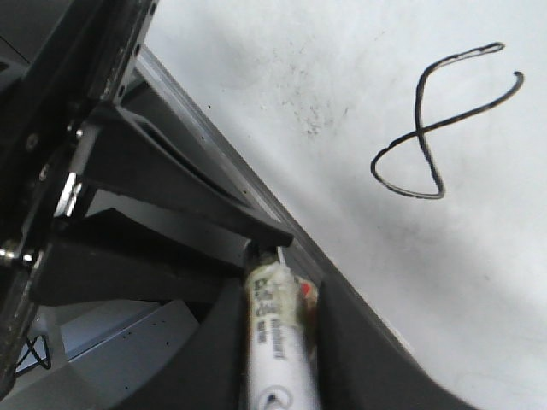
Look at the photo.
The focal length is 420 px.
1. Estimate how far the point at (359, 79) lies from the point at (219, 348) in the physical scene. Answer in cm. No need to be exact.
~16 centimetres
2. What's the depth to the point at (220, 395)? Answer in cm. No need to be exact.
Its depth is about 6 centimetres.
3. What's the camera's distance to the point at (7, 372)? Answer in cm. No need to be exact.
Looks like 15 centimetres.
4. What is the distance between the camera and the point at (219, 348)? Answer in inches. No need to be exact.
I'd say 3 inches.
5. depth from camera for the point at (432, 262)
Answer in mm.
209 millimetres.
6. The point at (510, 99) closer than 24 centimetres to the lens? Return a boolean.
True
